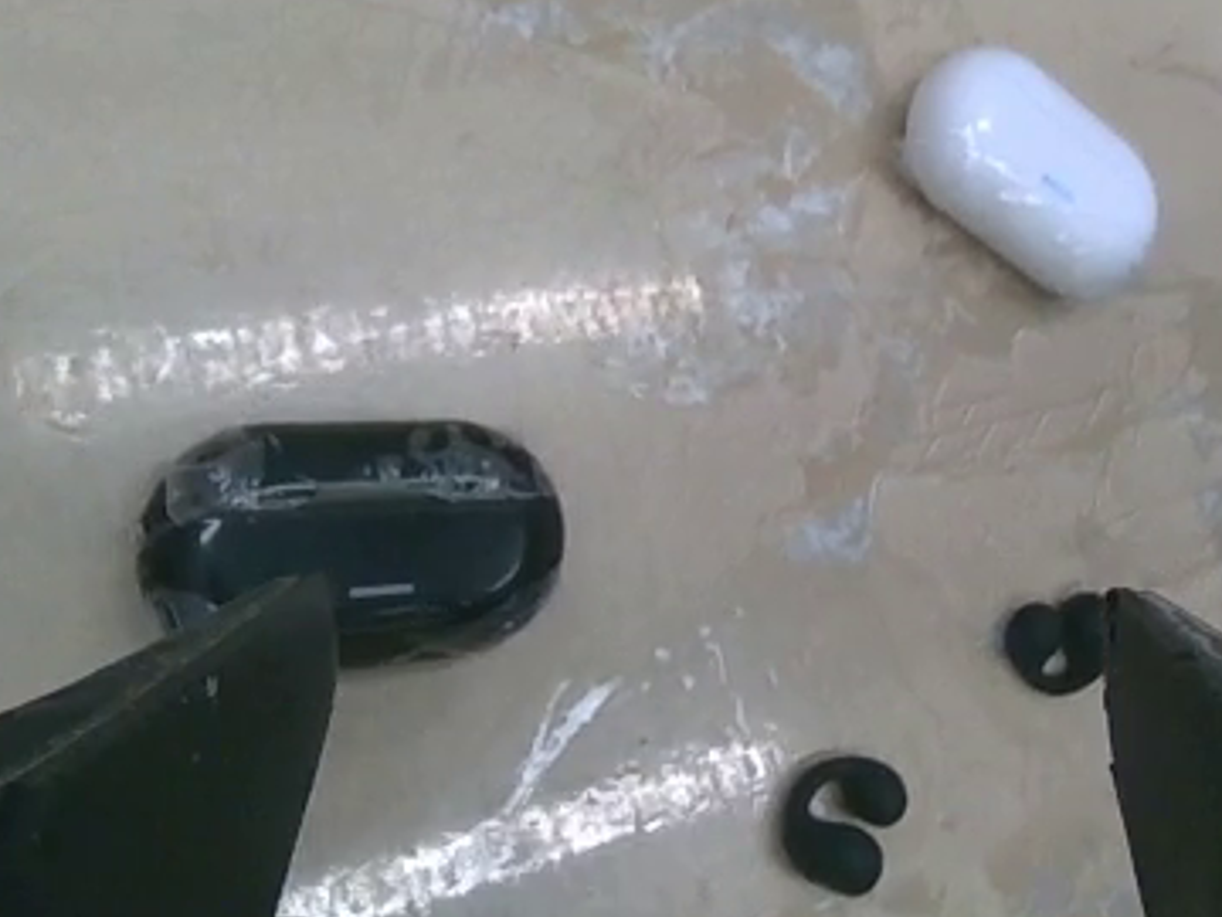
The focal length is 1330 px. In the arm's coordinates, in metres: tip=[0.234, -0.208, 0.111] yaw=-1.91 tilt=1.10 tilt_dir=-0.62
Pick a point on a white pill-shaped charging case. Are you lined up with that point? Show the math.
White pill-shaped charging case: at (1009, 154)
Spot straight below the gripper: (500, 625)
Offset right in the picture ≈ 0.106 m
Offset up in the picture ≈ 0.099 m
Picture right, in the arm's axes = (cos(yaw), sin(yaw)) = (cos(-1.91), sin(-1.91)) = (-0.333, -0.943)
Picture up, in the arm's axes = (-sin(yaw), cos(yaw)) = (0.943, -0.333)
Move = offset right × picture right + offset up × picture up = 0.106 × (-0.333, -0.943) + 0.099 × (0.943, -0.333) = (0.058, -0.133) m
New position = tip + move = (0.234, -0.208) + (0.058, -0.133) = (0.292, -0.341) m
Length of the move = √(0.058² + (-0.133)²) = 0.145 m
Lined up (within 0.02 m)? 0.145 ≥ 0.02, so no
